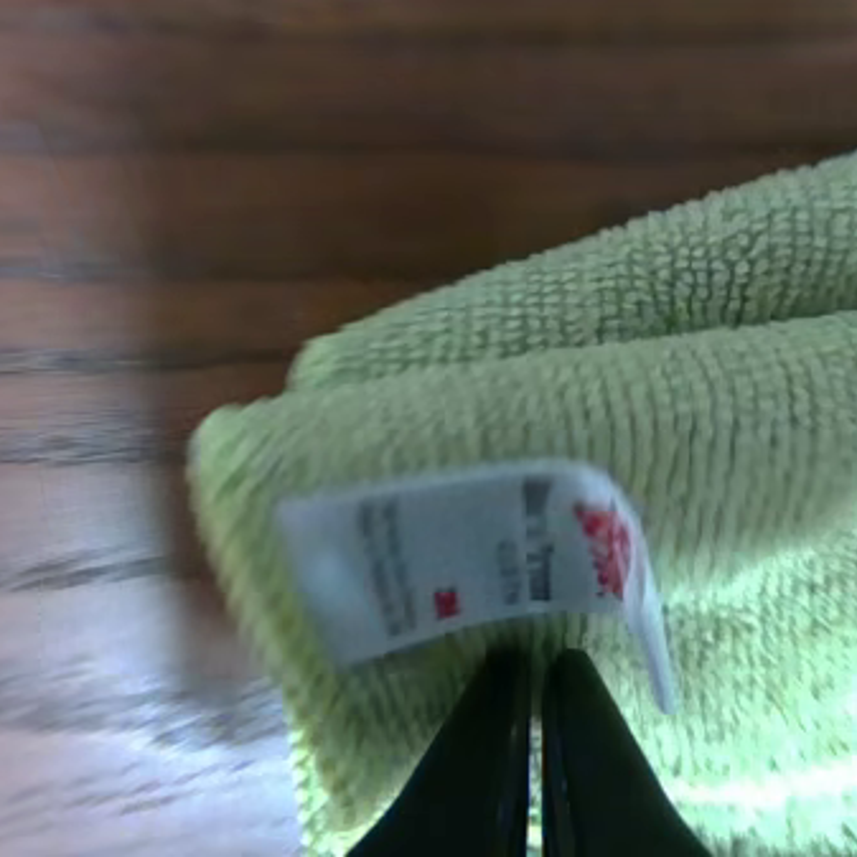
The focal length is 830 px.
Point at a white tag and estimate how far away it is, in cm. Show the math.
Location: (433, 553)
Edges: (286, 537), (656, 591)
Apparent span = √((656 - 286)² + (591 - 537)²) = 374 px
True span ≈ 3.6 cm
Distance from the camera = focal length · true span / apparent span = 830 · 3.6 / 374 = 8.0 cm
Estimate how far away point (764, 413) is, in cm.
7.7
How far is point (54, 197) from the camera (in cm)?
8.3
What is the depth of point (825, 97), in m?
0.093
